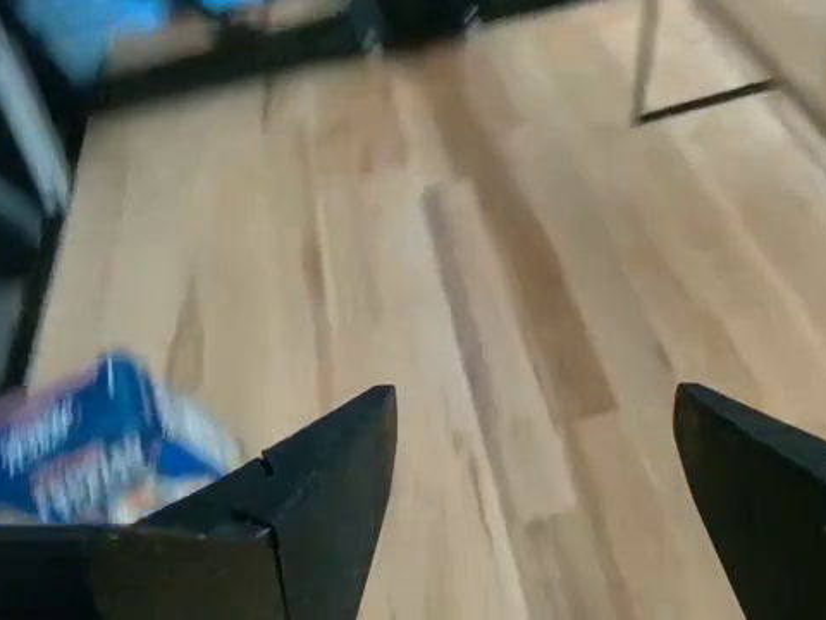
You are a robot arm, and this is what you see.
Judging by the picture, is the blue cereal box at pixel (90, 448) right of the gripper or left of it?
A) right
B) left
B) left

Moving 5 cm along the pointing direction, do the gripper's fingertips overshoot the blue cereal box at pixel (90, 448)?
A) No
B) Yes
A) No

